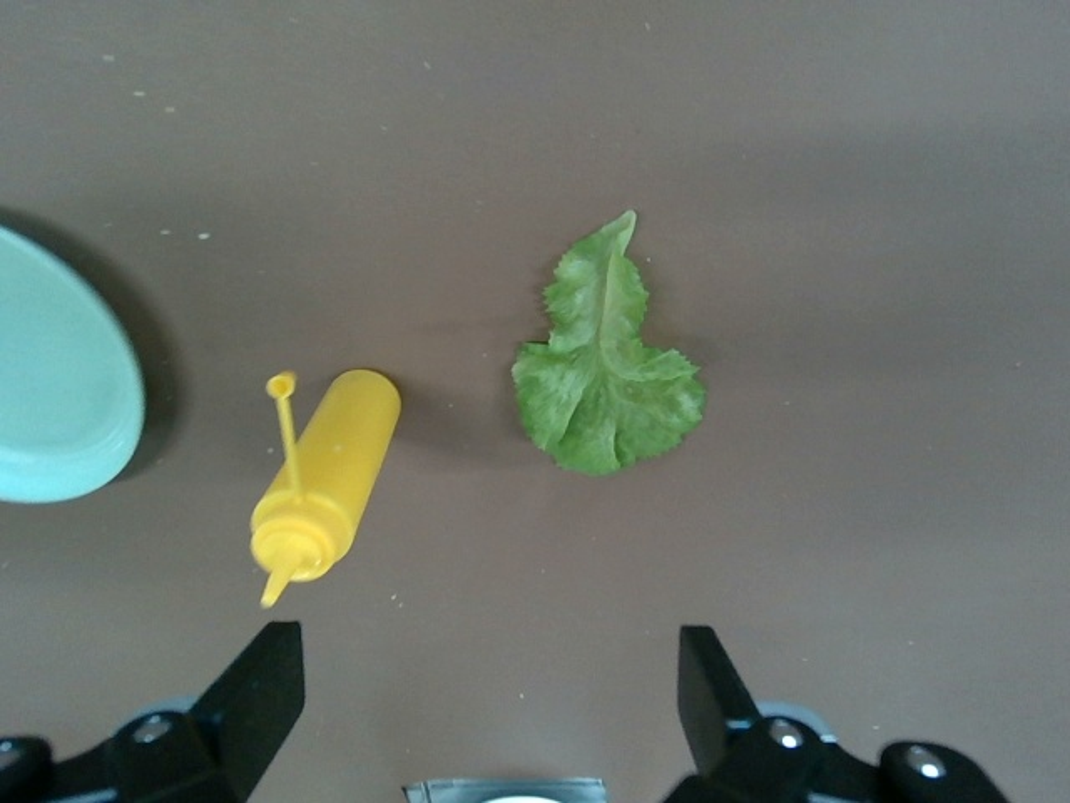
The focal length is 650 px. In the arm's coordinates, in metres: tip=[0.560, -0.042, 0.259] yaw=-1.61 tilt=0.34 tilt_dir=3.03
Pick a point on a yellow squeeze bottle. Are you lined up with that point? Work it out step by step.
Yellow squeeze bottle: at (326, 485)
Spot straight below the gripper: (527, 314)
Gap right in the image ≈ -0.093 m
Gap up in the image ≈ -0.046 m
Image right, in the arm's axes = (cos(yaw), sin(yaw)) = (cos(-1.61), sin(-1.61)) = (-0.039, -0.999)
Image up, in the arm's axes = (-sin(yaw), cos(yaw)) = (0.999, -0.039)
Move = gap right × image right + gap up × image up = -0.093 × (-0.039, -0.999) + (-0.046) × (0.999, -0.039) = (-0.042, 0.095) m
Goal = tip + move = (0.560, -0.042) + (-0.042, 0.095) = (0.518, 0.053) m
Length of the move = √((-0.042)² + 0.095²) = 0.104 m
Lined up (within 0.02 m)? 0.104 ≥ 0.02, so no
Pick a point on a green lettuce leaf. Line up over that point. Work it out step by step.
Green lettuce leaf: at (602, 373)
Spot straight below the gripper: (527, 314)
Gap right in the image ≈ 0.046 m
Gap up in the image ≈ -0.035 m
Image right, in the arm's axes = (cos(yaw), sin(yaw)) = (cos(-1.61), sin(-1.61)) = (-0.039, -0.999)
Image up, in the arm's axes = (-sin(yaw), cos(yaw)) = (0.999, -0.039)
Move = gap right × image right + gap up × image up = 0.046 × (-0.039, -0.999) + (-0.035) × (0.999, -0.039) = (-0.037, -0.045) m
Goal = tip + move = (0.560, -0.042) + (-0.037, -0.045) = (0.523, -0.087) m
Length of the move = √((-0.037)² + (-0.045)²) = 0.058 m
Lined up to begin with (within 0.02 m)? 0.058 ≥ 0.02, so no
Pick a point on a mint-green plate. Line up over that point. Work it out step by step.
Mint-green plate: at (59, 385)
Spot straight below the gripper: (527, 314)
Gap right in the image ≈ -0.305 m
Gap up in the image ≈ -0.045 m
Image right, in the arm's axes = (cos(yaw), sin(yaw)) = (cos(-1.61), sin(-1.61)) = (-0.039, -0.999)
Image up, in the arm's axes = (-sin(yaw), cos(yaw)) = (0.999, -0.039)
Move = gap right × image right + gap up × image up = -0.305 × (-0.039, -0.999) + (-0.045) × (0.999, -0.039) = (-0.033, 0.306) m
Goal = tip + move = (0.560, -0.042) + (-0.033, 0.306) = (0.527, 0.264) m
Length of the move = √((-0.033)² + 0.306²) = 0.308 m
Lined up to begin with (within 0.02 m)? 0.308 ≥ 0.02, so no
